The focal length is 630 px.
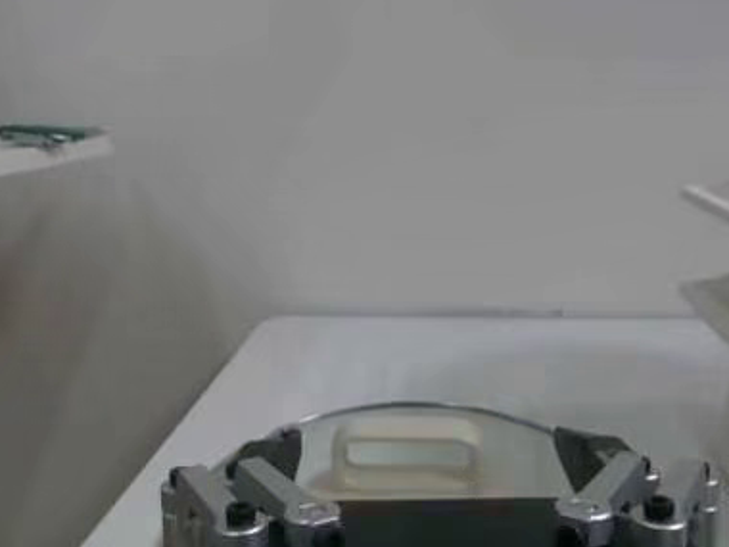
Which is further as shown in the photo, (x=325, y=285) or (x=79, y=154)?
(x=325, y=285)

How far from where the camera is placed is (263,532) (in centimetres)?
15.6

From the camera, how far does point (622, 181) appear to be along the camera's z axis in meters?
0.632

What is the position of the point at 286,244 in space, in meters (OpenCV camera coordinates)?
(-0.084, -0.031, 0.704)

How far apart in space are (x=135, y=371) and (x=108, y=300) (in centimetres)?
9.2

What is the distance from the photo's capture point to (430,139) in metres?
0.651

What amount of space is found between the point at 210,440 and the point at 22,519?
0.555 meters

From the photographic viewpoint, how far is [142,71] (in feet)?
2.224

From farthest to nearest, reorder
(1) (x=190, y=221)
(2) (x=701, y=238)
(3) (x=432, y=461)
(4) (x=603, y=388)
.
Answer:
(1) (x=190, y=221)
(2) (x=701, y=238)
(4) (x=603, y=388)
(3) (x=432, y=461)

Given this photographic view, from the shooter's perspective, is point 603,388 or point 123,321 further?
point 123,321

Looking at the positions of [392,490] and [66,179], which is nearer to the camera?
[392,490]

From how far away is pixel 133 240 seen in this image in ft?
2.393

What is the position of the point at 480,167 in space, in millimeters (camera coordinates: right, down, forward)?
(121, -109, 651)

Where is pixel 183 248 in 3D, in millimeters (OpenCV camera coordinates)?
(-203, -28, 723)

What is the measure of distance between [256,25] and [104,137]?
19.0 centimetres

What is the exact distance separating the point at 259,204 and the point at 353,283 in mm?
134

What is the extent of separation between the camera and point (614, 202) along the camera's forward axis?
25.15 inches

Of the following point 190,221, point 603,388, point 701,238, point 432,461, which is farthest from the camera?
point 190,221

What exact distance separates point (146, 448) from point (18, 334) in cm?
20.6

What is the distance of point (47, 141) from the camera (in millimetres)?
510

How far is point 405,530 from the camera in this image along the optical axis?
16.3cm

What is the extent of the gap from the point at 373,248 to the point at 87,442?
1.476 feet

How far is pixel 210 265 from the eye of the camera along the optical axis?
724 millimetres
